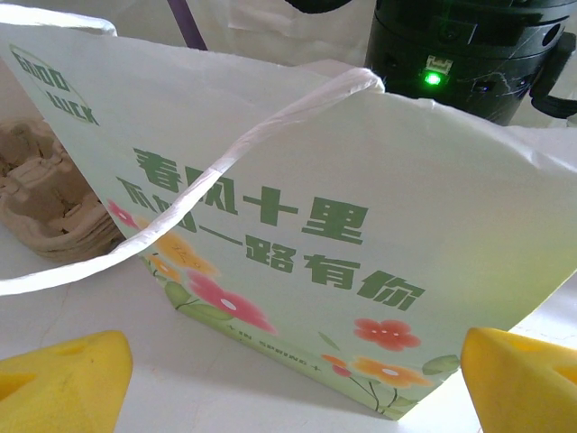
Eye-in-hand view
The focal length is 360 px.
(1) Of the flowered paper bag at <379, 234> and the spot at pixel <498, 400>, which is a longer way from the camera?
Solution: the flowered paper bag at <379, 234>
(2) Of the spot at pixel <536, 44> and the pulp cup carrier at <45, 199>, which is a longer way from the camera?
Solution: the pulp cup carrier at <45, 199>
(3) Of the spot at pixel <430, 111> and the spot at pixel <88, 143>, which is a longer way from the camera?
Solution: the spot at pixel <88, 143>
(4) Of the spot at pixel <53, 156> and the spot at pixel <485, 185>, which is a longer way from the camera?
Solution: the spot at pixel <53, 156>
